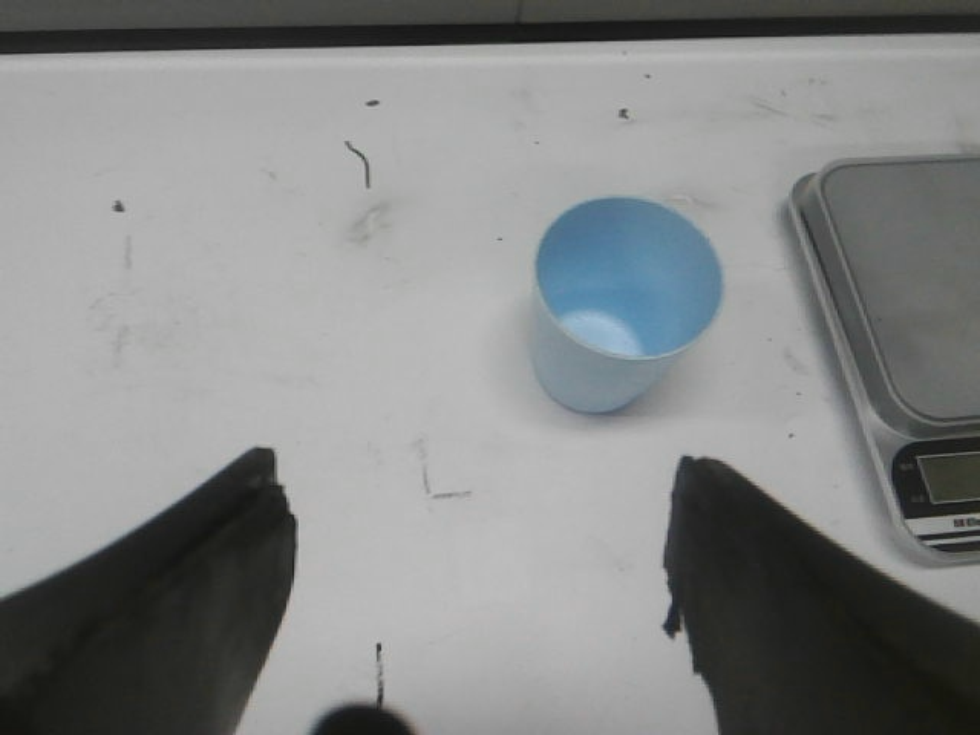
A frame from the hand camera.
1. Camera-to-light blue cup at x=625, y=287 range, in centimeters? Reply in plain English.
I'd say 35.9 cm.
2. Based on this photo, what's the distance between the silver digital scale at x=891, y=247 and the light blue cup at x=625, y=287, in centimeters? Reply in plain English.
12.9 cm or so.
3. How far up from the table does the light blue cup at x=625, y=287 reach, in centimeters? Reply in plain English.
Its top is 7.8 cm up.
